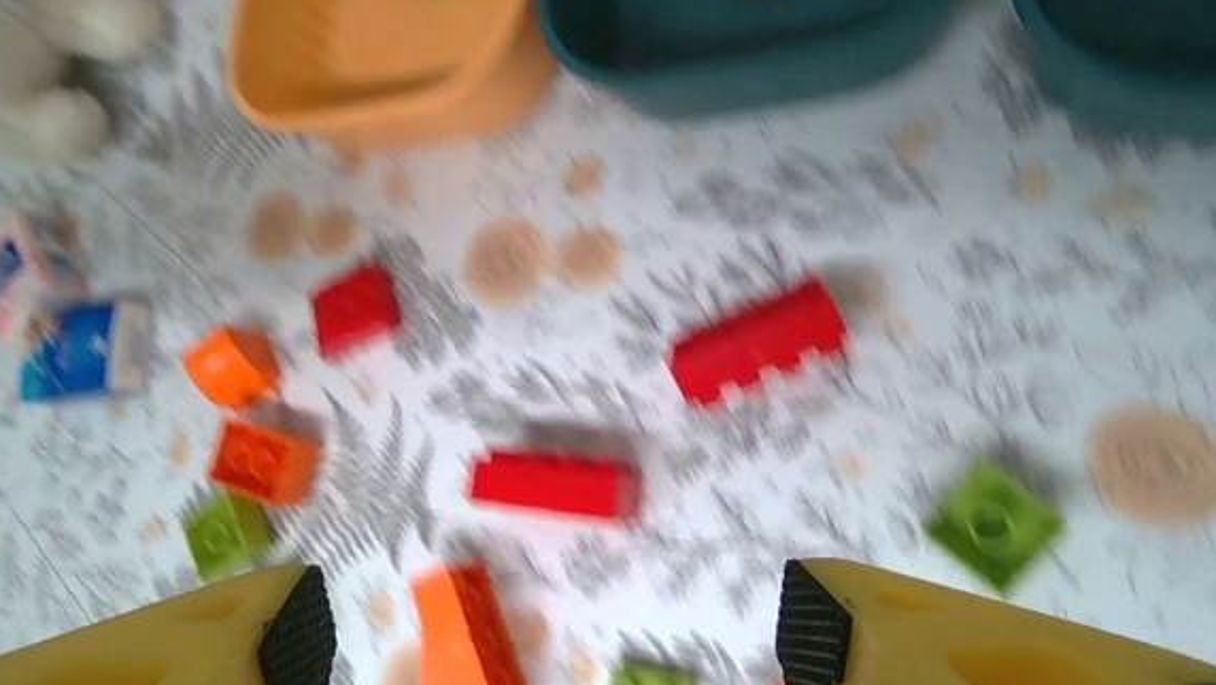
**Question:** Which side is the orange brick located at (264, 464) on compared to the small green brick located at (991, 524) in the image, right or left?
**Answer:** left

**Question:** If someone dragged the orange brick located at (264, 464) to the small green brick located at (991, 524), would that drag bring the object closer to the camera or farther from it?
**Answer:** closer

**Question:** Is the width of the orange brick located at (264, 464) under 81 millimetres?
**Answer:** yep

